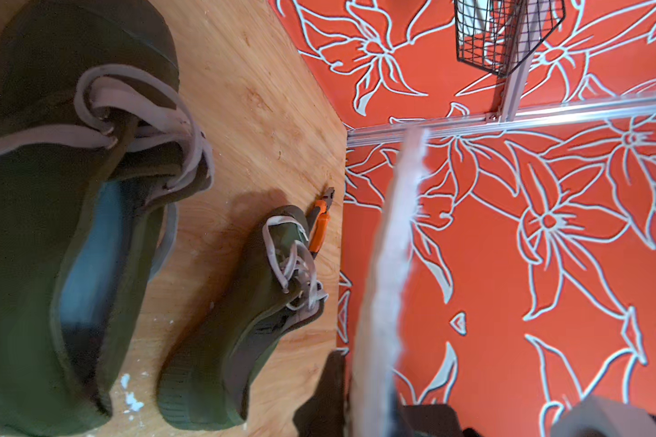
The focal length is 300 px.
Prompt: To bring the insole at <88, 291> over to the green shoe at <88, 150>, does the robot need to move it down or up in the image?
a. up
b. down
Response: a.

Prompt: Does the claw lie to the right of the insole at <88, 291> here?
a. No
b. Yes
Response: b.

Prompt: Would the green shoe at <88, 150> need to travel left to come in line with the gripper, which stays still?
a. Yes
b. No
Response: b.

